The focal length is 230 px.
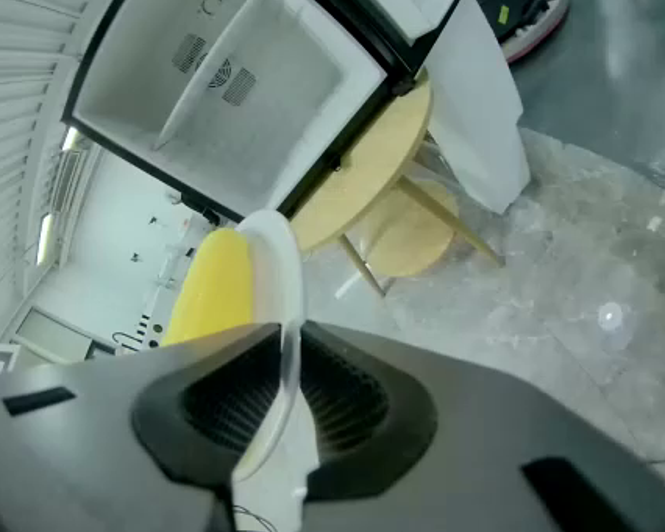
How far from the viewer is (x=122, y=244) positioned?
134.70 inches

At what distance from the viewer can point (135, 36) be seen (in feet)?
0.66

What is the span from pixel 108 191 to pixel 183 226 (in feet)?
4.76

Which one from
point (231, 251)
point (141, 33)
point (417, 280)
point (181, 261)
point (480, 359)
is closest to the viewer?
point (231, 251)

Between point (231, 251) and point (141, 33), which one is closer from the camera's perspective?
point (231, 251)

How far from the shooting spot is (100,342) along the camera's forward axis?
11.747 ft

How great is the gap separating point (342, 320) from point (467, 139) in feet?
3.15

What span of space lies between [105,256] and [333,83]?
5373mm

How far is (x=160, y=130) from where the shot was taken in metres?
0.38

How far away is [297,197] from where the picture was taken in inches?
17.62

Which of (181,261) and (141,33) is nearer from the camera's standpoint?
(141,33)

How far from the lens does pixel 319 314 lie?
135.7 cm

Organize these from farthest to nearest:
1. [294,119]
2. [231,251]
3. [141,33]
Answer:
[294,119]
[141,33]
[231,251]

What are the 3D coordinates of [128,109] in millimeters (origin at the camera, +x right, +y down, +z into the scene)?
(-414, -303, 303)

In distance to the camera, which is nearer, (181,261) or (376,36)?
(376,36)

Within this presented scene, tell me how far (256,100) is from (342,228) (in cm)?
39.7

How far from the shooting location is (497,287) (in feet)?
2.59

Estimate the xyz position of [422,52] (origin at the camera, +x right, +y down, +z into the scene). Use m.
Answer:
(0.164, -0.339, 0.284)

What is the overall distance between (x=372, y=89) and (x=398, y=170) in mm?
174

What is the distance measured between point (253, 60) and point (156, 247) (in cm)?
453.3

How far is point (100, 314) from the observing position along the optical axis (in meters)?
3.71

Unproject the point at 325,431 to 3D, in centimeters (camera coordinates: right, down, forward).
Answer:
(-0.1, 7.8, 10.5)

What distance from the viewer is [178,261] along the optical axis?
382.0 cm
